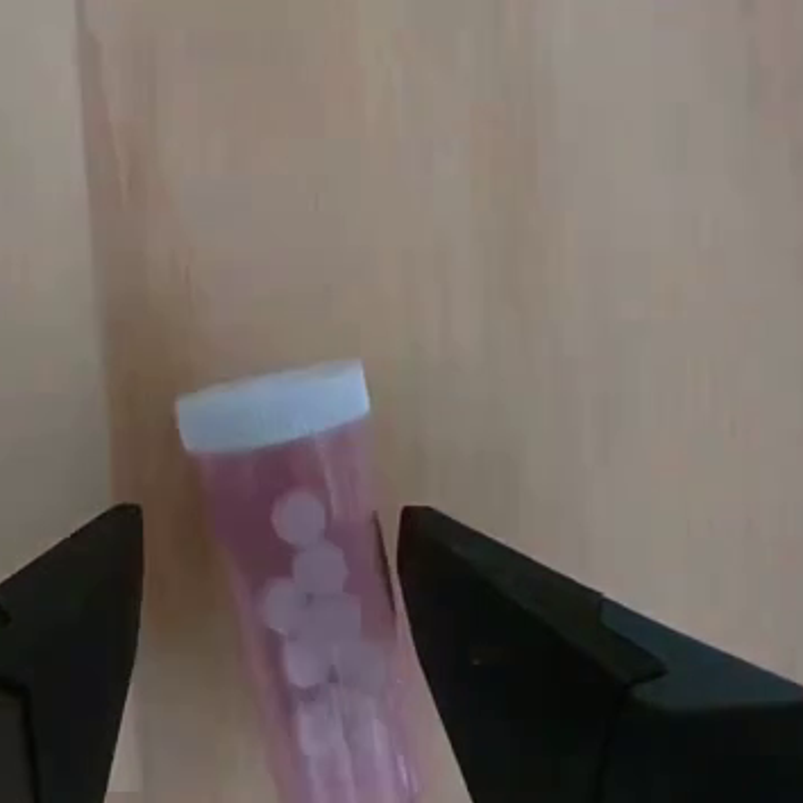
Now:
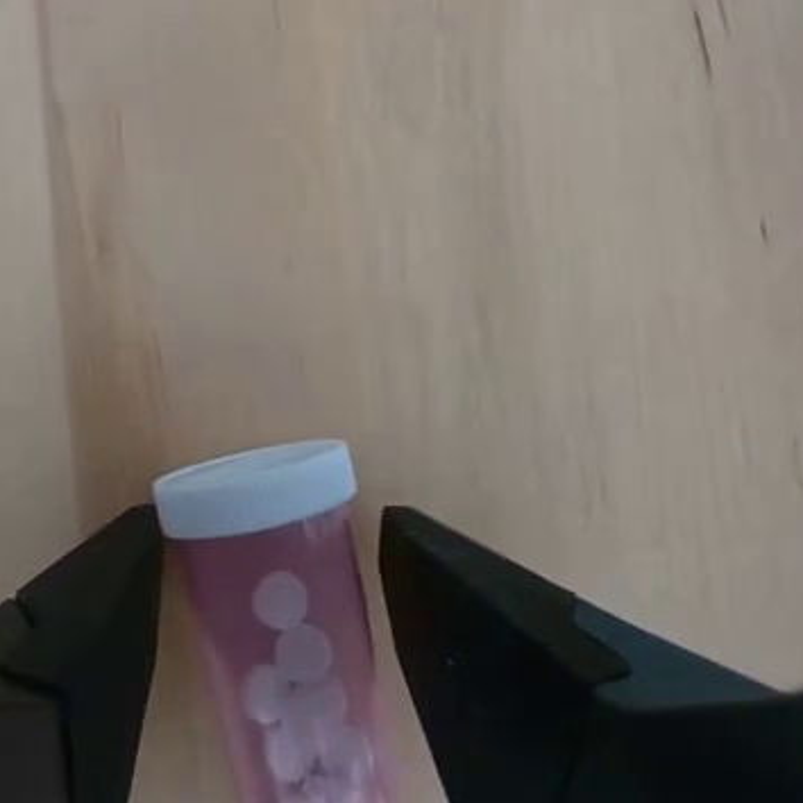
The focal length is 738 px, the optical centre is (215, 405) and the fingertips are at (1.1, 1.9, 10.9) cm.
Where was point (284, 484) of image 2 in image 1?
[301, 400]
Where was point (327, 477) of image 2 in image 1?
[342, 394]
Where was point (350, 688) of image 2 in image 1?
[366, 605]
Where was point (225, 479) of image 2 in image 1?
[245, 395]
